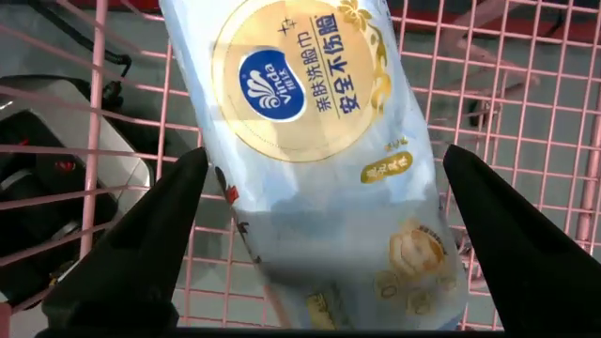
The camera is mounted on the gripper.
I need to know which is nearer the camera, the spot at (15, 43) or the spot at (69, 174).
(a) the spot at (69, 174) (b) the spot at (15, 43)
a
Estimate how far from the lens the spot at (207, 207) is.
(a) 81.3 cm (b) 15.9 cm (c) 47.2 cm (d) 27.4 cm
a
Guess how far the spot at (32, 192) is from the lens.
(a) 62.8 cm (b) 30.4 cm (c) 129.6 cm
a
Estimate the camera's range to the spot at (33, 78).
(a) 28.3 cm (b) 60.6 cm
b
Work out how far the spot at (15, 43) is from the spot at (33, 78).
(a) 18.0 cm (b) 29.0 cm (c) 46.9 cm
b
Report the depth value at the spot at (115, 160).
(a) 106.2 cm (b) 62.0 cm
b
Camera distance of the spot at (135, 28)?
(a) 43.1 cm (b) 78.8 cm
b
